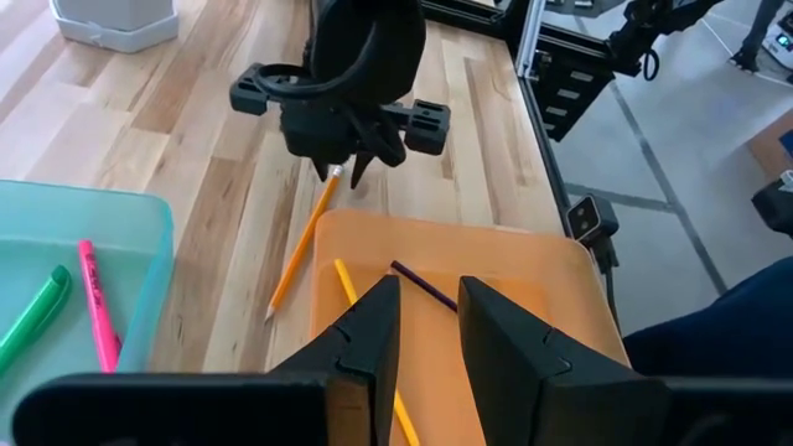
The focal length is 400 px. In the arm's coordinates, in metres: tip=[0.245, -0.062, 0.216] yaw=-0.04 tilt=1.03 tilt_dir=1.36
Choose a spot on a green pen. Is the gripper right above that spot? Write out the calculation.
Green pen: pixel (42, 310)
Going straight down, the gripper lands at: (329, 441)
Error right in the picture ~ -0.209 m
Error up in the picture ~ 0.072 m
Picture right, in the arm's axes = (cos(yaw), sin(yaw)) = (cos(-0.04), sin(-0.04)) = (0.999, -0.040)
Picture up, in the arm's axes = (-sin(yaw), cos(yaw)) = (0.040, 0.999)
Move = error right * picture right + error up * picture up = -0.209 * (0.999, -0.040) + 0.072 * (0.040, 0.999) = (-0.206, 0.080) m
New position = tip + move = (0.245, -0.062) + (-0.206, 0.080) = (0.039, 0.018) m
Distance to move = sqrt((-0.206)**2 + 0.080**2) = 0.221 m
Lined up (within 0.02 m)? 0.221 >= 0.02, so no
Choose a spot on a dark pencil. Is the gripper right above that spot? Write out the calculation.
Dark pencil: pixel (398, 265)
Going straight down, the gripper lands at: (329, 441)
Error right in the picture ~ 0.048 m
Error up in the picture ~ 0.149 m
Picture right, in the arm's axes = (cos(yaw), sin(yaw)) = (cos(-0.04), sin(-0.04)) = (0.999, -0.040)
Picture up, in the arm's axes = (-sin(yaw), cos(yaw)) = (0.040, 0.999)
Move = error right * picture right + error up * picture up = 0.048 * (0.999, -0.040) + 0.149 * (0.040, 0.999) = (0.054, 0.147) m
New position = tip + move = (0.245, -0.062) + (0.054, 0.147) = (0.299, 0.085) m
Distance to move = sqrt(0.054**2 + 0.147**2) = 0.157 m
Lined up (within 0.02 m)? 0.157 >= 0.02, so no
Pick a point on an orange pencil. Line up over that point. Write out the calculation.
Orange pencil: pixel (290, 268)
Going straight down, the gripper lands at: (329, 441)
Error right in the picture ~ -0.048 m
Error up in the picture ~ 0.134 m
Picture right, in the arm's axes = (cos(yaw), sin(yaw)) = (cos(-0.04), sin(-0.04)) = (0.999, -0.040)
Picture up, in the arm's axes = (-sin(yaw), cos(yaw)) = (0.040, 0.999)
Move = error right * picture right + error up * picture up = -0.048 * (0.999, -0.040) + 0.134 * (0.040, 0.999) = (-0.043, 0.136) m
New position = tip + move = (0.245, -0.062) + (-0.043, 0.136) = (0.202, 0.074) m
Distance to move = sqrt((-0.043)**2 + 0.136**2) = 0.143 m
Already lined up (within 0.02 m)? 0.143 >= 0.02, so no
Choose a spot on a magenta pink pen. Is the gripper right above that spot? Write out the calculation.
Magenta pink pen: pixel (105, 340)
Going straight down, the gripper lands at: (329, 441)
Error right in the picture ~ -0.162 m
Error up in the picture ~ 0.055 m
Picture right, in the arm's axes = (cos(yaw), sin(yaw)) = (cos(-0.04), sin(-0.04)) = (0.999, -0.040)
Picture up, in the arm's axes = (-sin(yaw), cos(yaw)) = (0.040, 0.999)
Move = error right * picture right + error up * picture up = -0.162 * (0.999, -0.040) + 0.055 * (0.040, 0.999) = (-0.160, 0.061) m
New position = tip + move = (0.245, -0.062) + (-0.160, 0.061) = (0.085, -0.001) m
Distance to move = sqrt((-0.160)**2 + 0.061**2) = 0.171 m
Lined up (within 0.02 m)? 0.171 >= 0.02, so no
